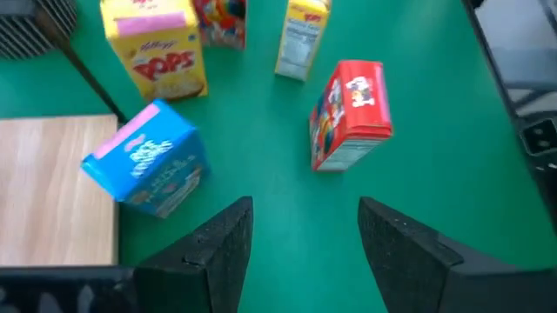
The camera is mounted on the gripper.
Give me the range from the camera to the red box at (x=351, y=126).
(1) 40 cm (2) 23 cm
(2) 23 cm
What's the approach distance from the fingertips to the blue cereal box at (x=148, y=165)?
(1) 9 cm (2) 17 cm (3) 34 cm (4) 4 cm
(1) 9 cm
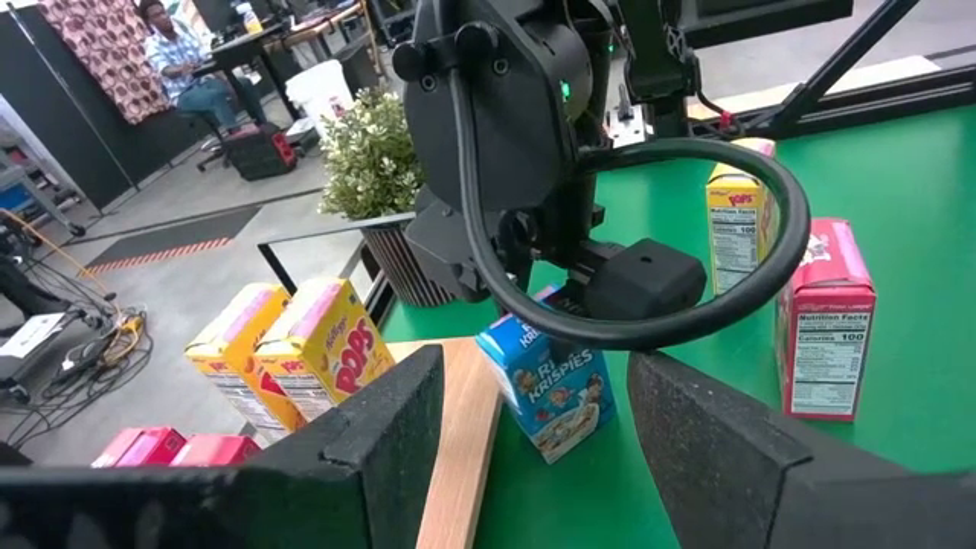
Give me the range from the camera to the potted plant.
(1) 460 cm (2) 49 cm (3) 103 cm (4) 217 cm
(2) 49 cm
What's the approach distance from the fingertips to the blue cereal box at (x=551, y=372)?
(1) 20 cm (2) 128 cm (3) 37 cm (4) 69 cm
(1) 20 cm
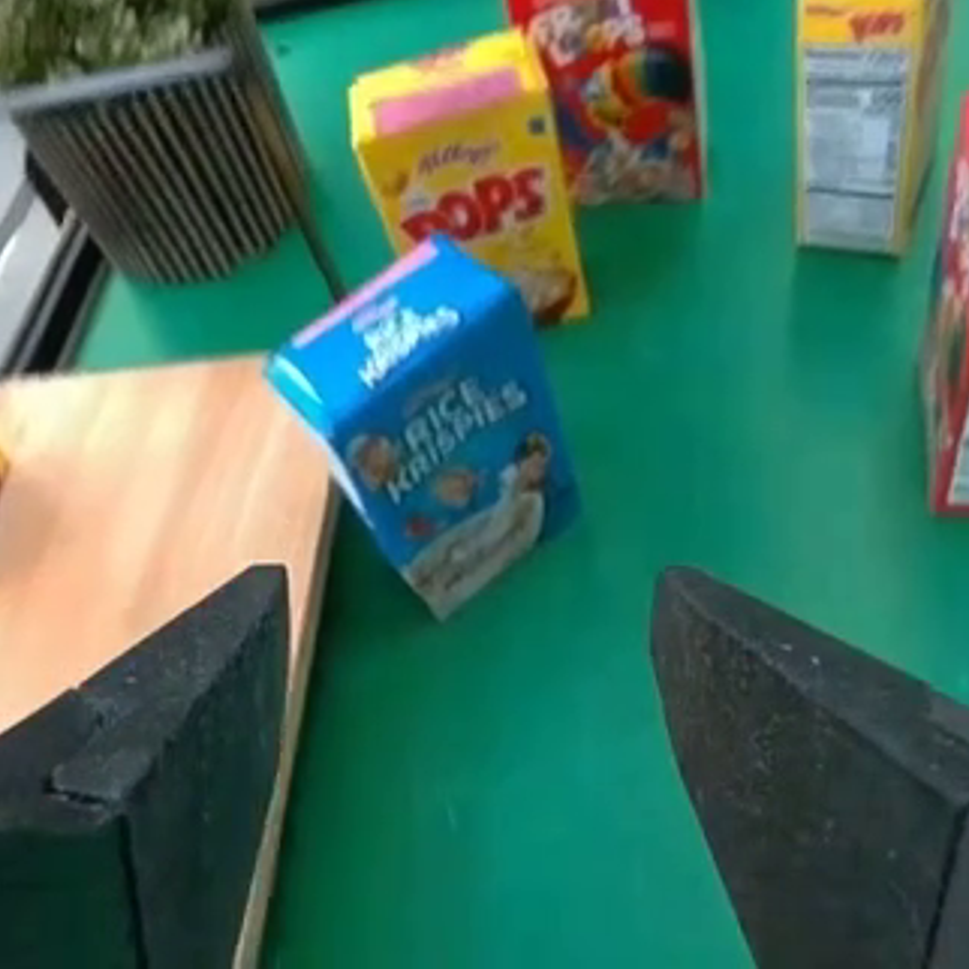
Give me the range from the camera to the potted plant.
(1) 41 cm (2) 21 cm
(1) 41 cm
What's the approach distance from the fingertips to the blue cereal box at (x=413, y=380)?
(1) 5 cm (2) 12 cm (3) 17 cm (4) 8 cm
(3) 17 cm
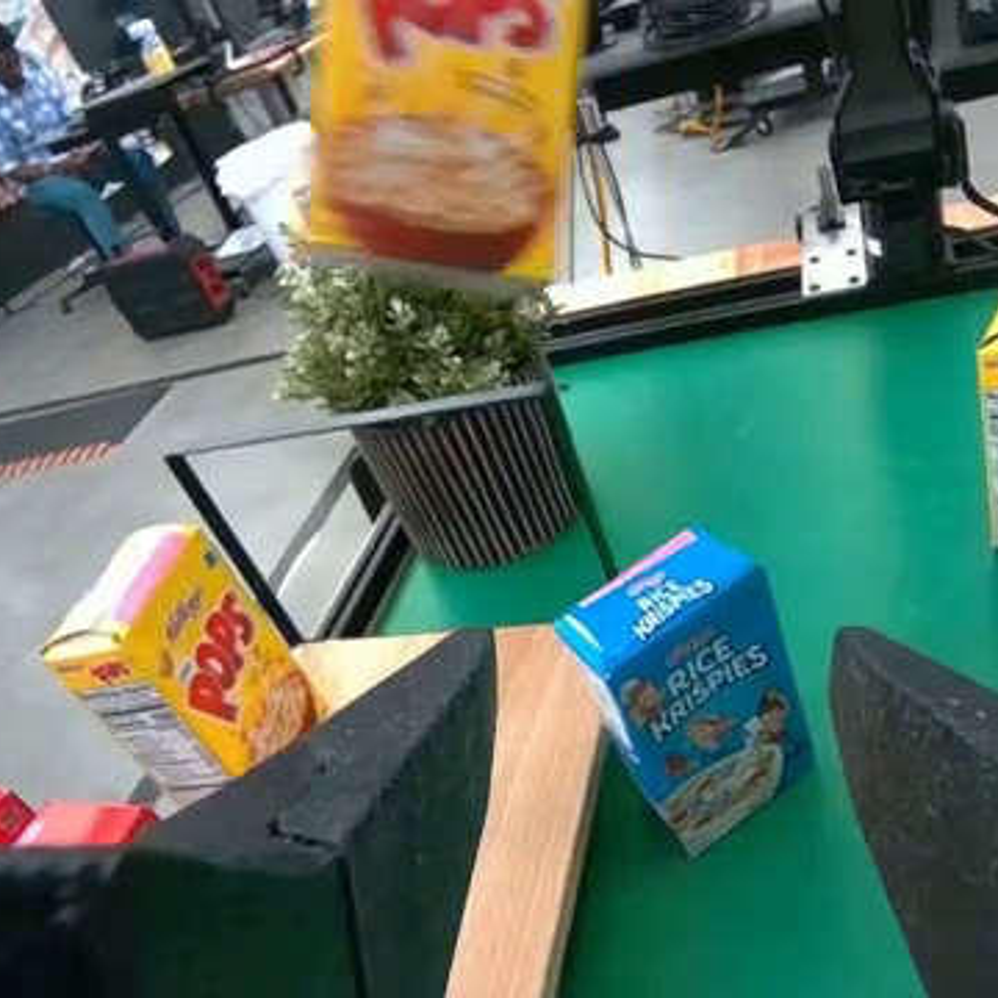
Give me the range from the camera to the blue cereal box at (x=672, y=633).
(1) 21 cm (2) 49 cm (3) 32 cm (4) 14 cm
(3) 32 cm
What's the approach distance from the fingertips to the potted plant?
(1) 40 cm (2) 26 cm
(1) 40 cm
